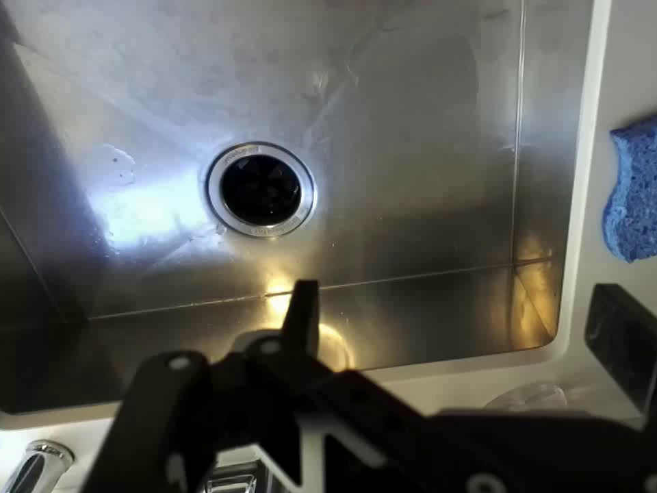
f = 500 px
### Distance of point (317, 144) from the lens?
0.543 m

### Depth-wise, which is further back, point (291, 284) or point (186, 35)?
Point (291, 284)

### Estimate depth: point (163, 168).
0.558 m

### i need the depth for point (224, 103)
0.520 m

### Find the distance between point (317, 144) and point (291, 284).
0.185 m

